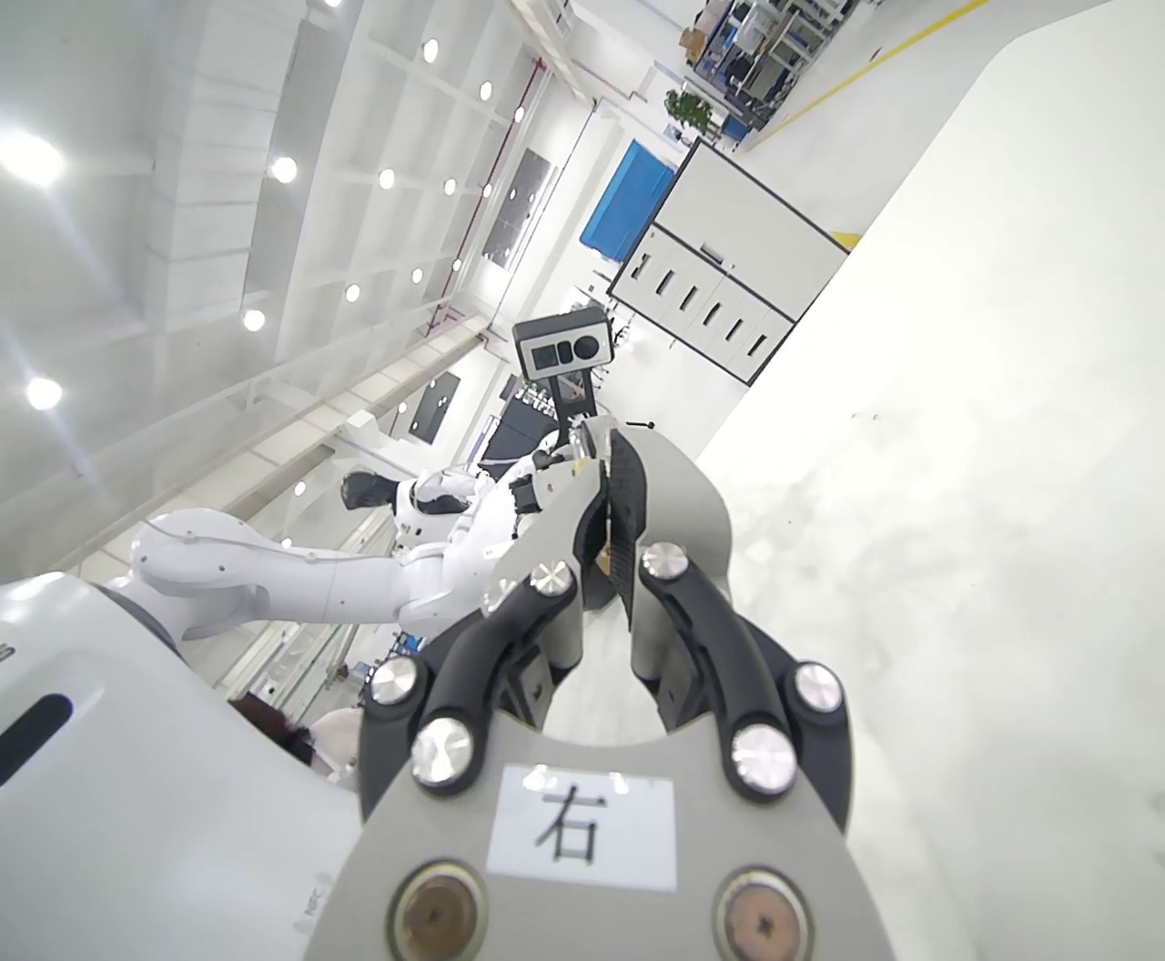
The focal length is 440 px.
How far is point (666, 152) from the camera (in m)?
5.64
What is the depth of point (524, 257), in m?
5.89
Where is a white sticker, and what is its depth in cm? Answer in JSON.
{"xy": [560, 825], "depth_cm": 5.1}
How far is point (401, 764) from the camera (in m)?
0.06
